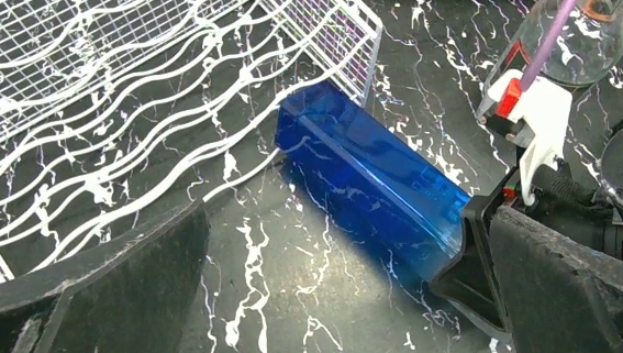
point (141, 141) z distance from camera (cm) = 50.1
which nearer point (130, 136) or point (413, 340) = point (413, 340)
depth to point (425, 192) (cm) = 38.9
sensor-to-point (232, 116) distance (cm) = 51.6
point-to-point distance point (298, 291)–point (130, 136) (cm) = 23.4
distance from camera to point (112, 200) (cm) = 47.8
